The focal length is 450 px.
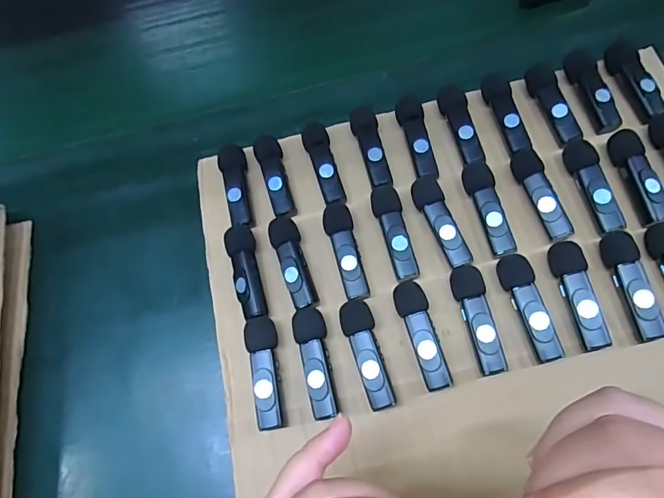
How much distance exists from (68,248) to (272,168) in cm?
17.3

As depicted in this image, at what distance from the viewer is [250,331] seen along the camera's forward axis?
27.9 centimetres

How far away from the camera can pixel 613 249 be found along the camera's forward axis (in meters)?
0.27

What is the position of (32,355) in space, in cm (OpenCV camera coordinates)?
(-21.8, 7.7, 33.3)

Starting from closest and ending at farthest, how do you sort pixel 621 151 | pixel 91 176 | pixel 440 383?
pixel 440 383 → pixel 621 151 → pixel 91 176

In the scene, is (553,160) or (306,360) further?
(553,160)

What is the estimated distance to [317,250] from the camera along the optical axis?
0.31 metres

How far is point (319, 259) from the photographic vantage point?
0.30 meters

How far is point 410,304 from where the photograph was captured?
0.889 ft

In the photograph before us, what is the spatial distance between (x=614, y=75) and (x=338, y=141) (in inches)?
7.99

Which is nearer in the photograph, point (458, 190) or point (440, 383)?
point (440, 383)

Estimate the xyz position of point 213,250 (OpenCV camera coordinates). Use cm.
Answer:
(-8.2, 0.1, 31.5)

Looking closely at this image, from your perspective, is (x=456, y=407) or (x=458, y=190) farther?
(x=458, y=190)

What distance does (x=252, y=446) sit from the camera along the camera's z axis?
267 mm

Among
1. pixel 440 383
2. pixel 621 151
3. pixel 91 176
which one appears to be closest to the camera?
pixel 440 383

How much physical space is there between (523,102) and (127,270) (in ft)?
1.04

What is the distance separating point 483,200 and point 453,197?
2.4 cm

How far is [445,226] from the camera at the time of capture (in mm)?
281

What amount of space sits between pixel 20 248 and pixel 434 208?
31.4 centimetres

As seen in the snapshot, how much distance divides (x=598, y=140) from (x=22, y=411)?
17.23 inches

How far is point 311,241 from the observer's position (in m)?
0.31

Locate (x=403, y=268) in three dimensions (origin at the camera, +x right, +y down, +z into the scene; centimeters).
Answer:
(4.5, 1.2, 28.2)

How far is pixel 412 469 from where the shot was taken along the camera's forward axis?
25.0cm
